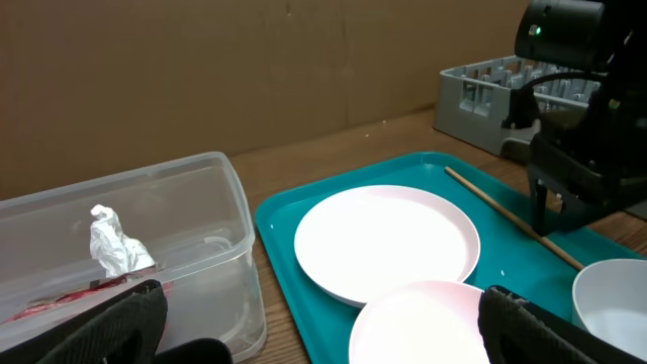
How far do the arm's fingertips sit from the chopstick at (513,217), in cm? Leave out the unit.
34.5
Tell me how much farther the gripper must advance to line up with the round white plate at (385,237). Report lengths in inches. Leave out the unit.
8.9
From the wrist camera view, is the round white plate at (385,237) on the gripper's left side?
No.
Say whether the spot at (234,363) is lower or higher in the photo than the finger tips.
Lower.
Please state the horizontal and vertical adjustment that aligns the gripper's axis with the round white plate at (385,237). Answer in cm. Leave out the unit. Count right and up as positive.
6.7, -14.0
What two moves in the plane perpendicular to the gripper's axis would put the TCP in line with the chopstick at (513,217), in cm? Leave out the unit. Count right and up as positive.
21.2, -12.4
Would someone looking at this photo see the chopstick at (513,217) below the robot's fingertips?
No.
